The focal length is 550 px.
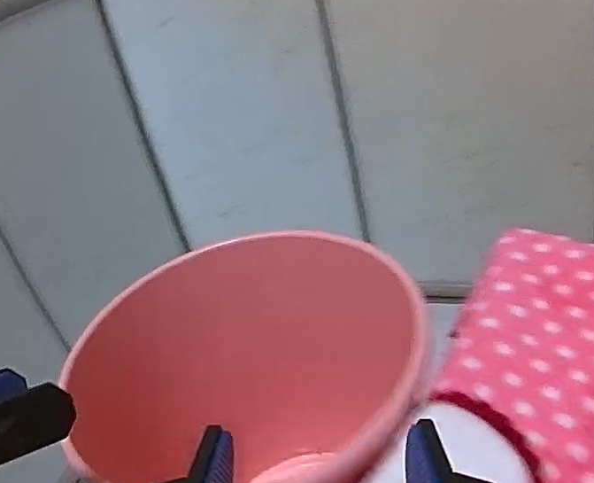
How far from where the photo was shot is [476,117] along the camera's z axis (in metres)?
0.75

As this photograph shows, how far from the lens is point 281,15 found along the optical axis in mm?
761

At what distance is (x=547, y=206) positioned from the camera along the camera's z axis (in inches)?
31.11

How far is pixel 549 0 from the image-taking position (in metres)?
0.62

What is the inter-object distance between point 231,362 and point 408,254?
1.887ft

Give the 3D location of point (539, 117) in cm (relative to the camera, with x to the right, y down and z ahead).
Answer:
(34.5, -18.5, 71.6)

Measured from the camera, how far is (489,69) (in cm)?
70.6

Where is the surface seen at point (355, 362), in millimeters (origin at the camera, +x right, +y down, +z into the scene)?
(43, 88, 389)

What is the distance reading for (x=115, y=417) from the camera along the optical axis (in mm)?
331

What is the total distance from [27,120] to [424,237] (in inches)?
25.94

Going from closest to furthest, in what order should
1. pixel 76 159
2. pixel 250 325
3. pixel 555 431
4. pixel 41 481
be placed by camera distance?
pixel 555 431
pixel 250 325
pixel 41 481
pixel 76 159

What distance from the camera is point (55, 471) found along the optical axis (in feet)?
2.43

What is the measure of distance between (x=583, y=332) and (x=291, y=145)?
0.69 meters

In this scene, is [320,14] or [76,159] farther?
[76,159]

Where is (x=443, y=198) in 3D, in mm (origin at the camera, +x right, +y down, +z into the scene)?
(234, -72, 849)

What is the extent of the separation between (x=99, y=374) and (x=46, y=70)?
594 mm

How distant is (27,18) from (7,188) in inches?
10.11

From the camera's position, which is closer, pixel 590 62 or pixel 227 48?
pixel 590 62

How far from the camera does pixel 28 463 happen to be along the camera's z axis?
2.275ft

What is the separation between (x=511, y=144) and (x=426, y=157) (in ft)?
0.44

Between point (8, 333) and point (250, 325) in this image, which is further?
point (8, 333)

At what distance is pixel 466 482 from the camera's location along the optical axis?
91 mm

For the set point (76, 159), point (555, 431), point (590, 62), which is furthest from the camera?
point (76, 159)
